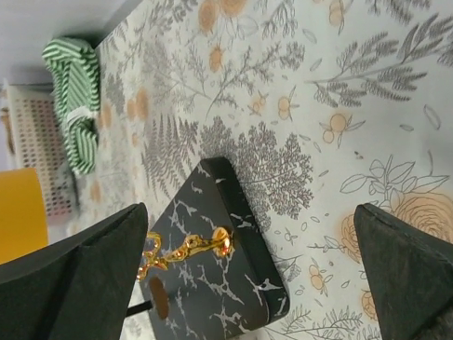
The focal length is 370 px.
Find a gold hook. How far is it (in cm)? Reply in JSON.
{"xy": [195, 244], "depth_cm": 27.3}
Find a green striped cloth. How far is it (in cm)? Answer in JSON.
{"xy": [77, 89], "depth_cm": 63.0}
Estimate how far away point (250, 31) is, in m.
0.266
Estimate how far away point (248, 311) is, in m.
0.275
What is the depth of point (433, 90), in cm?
16.7
